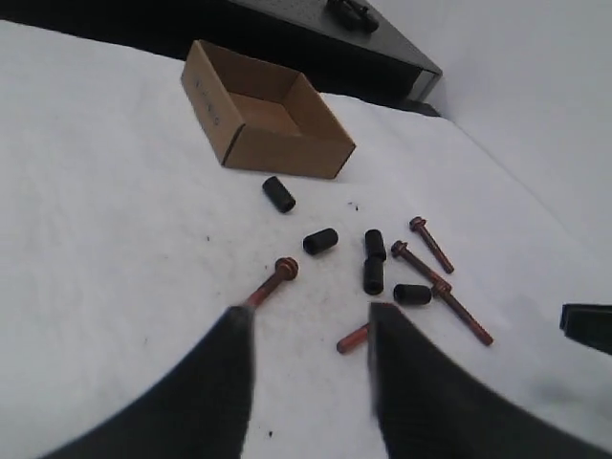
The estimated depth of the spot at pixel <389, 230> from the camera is 0.490 m.
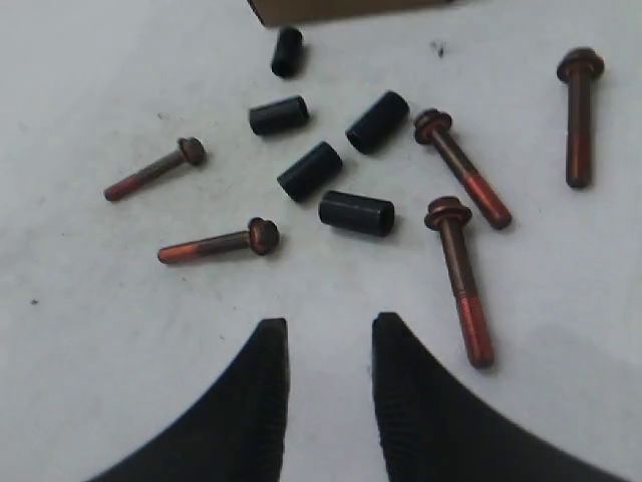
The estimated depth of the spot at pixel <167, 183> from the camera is 0.322 m.
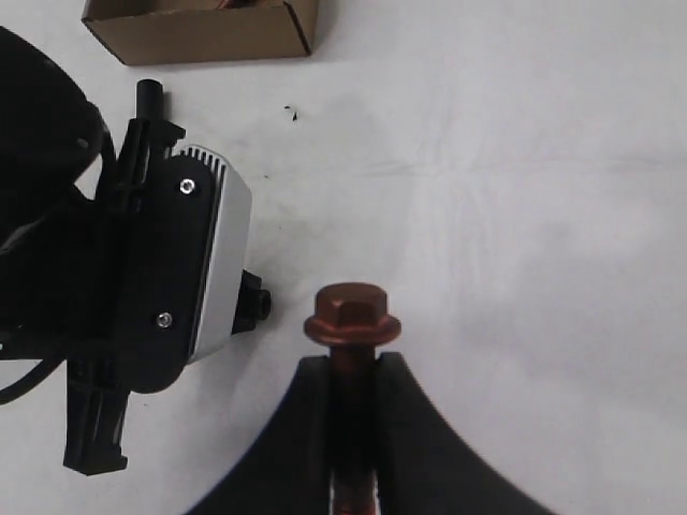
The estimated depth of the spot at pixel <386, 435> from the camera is 0.085 m.
